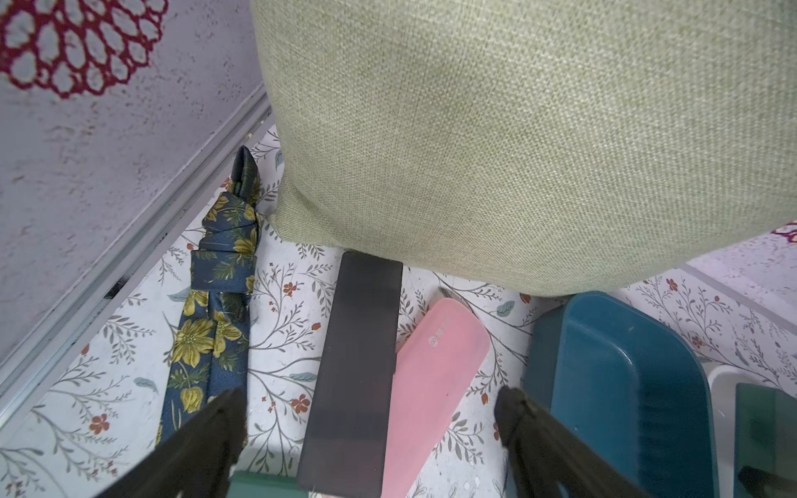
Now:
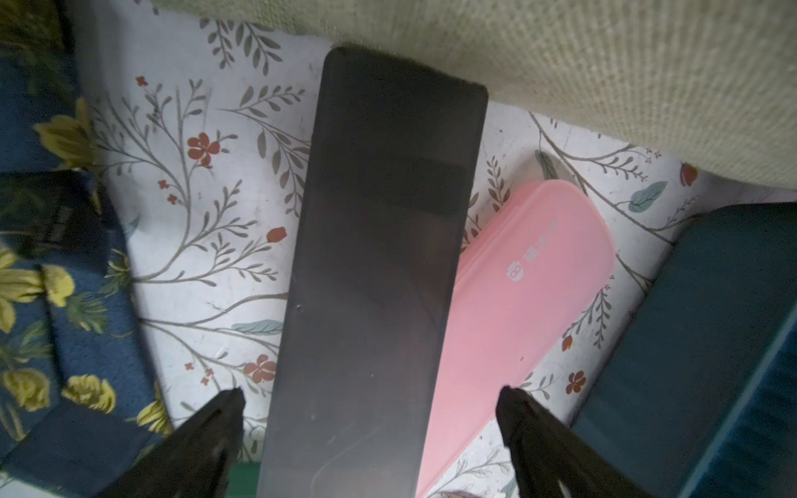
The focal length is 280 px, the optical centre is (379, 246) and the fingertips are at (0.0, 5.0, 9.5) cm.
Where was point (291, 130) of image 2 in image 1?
[326, 280]
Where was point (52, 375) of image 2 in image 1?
[205, 392]
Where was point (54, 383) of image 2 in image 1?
[204, 396]
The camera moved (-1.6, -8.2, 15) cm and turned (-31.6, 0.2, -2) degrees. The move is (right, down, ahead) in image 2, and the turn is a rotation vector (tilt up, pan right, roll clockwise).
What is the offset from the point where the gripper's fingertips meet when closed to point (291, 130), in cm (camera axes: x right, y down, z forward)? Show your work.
Same point in image 1: (326, 280)
Lens distortion: small
With the camera's turn undone = (326, 280) rotated by (31.6, -0.2, 2) degrees = (322, 115)
Parallax in x = 322 - 291 = 31 px
Pixels from centre = 322 - 379 = -57 px
Depth = (focal length * move right - pixels from centre * move ahead) / parallax = (280 * (-1.6) - (-57) * 15) / 31 = (-448 - (-855)) / 31 = 407 / 31 = 13.1 cm
Right of the camera: about -4.1 cm
Down from the camera: about -5.1 cm
From the fingertips = (right, down, depth) - fingertips = (-4.1, -5.1, 13.1) - (0.0, 5.0, 9.5) = (-4.1, -10.1, 3.6) cm
Between the fingers? no
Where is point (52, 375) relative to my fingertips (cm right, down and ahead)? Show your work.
Same point in image 1: (205, 392)
Lens distortion: small
With the camera's turn undone = (205, 392) rotated by (31.6, -0.2, 2) degrees = (220, 221)
Parallax in x = 220 - 52 = 168 px
Pixels from centre = 220 - 379 = -159 px
Depth = (focal length * move right - pixels from centre * move ahead) / parallax = (280 * (-1.6) - (-159) * 15) / 168 = (-448 - (-2385)) / 168 = 1937 / 168 = 11.5 cm
Right of the camera: about -13.5 cm
Down from the camera: about 5.0 cm
From the fingertips = (right, down, depth) - fingertips = (-13.5, 5.0, 11.5) - (0.0, 5.0, 9.5) = (-13.5, 0.0, 2.0) cm
Between the fingers? no
